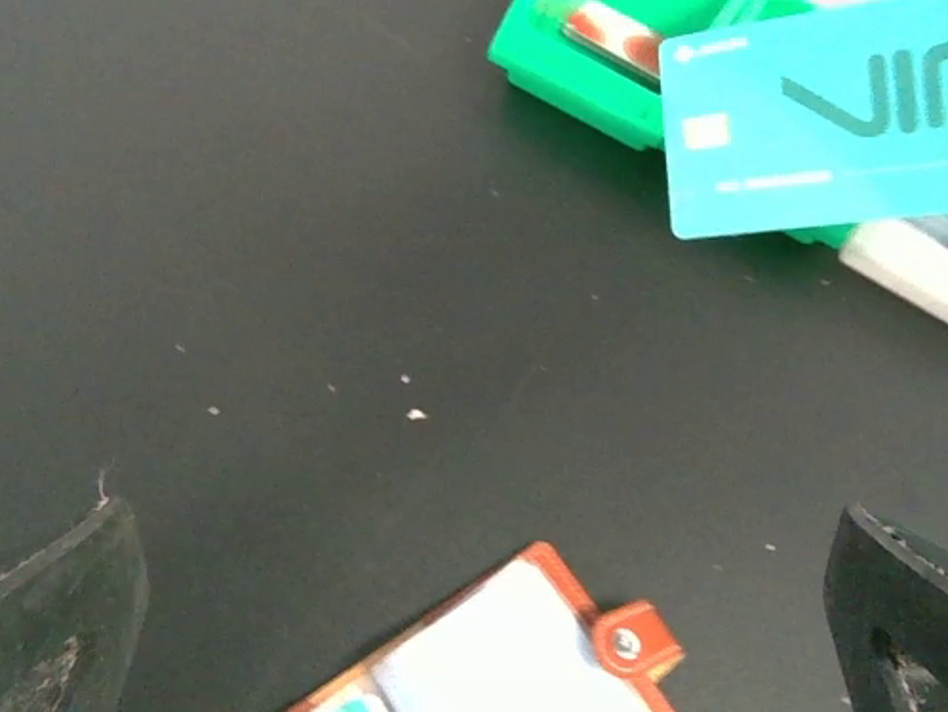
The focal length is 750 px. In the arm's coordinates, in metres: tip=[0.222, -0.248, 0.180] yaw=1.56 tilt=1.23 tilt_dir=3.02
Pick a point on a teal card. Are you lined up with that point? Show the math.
Teal card: at (846, 113)
Spot straight below the gripper: below the picture
Offset right in the picture ~ 0.088 m
Offset up in the picture ~ 0.118 m
Picture right, in the arm's axes = (cos(yaw), sin(yaw)) = (cos(1.56), sin(1.56)) = (0.011, 1.000)
Picture up, in the arm's axes = (-sin(yaw), cos(yaw)) = (-1.000, 0.011)
Move = offset right * picture right + offset up * picture up = 0.088 * (0.011, 1.000) + 0.118 * (-1.000, 0.011) = (-0.117, 0.089) m
Target = tip + move = (0.222, -0.248) + (-0.117, 0.089) = (0.105, -0.159) m
Length of the move = sqrt((-0.117)**2 + 0.089**2) = 0.147 m
Lined up (within 0.02 m)? 0.147 >= 0.02, so no
